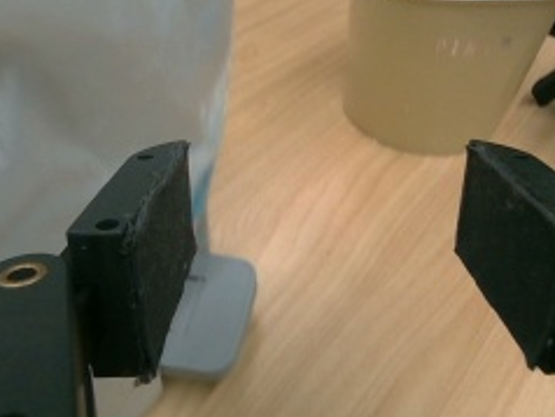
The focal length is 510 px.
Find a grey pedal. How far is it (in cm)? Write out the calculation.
Pixel: (208, 317)
Edges: (193, 376), (233, 256)
Apparent size = sqrt((233 - 193)^2 + (376 - 256)^2) = 126 px
True size ≈ 6.8 cm
Distance = focal length * true size / apparent size = 510 * 6.8 / 126 = 27.5 cm
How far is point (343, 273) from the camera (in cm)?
31.6
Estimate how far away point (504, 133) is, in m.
0.42
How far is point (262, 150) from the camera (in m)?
0.40
